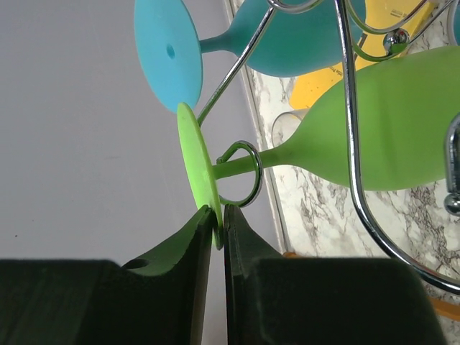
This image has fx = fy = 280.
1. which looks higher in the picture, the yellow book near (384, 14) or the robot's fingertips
the yellow book near (384, 14)
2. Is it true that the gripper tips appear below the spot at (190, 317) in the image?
no
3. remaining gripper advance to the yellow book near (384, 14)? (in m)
0.309 m
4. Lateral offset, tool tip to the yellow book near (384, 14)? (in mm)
right by 206 mm
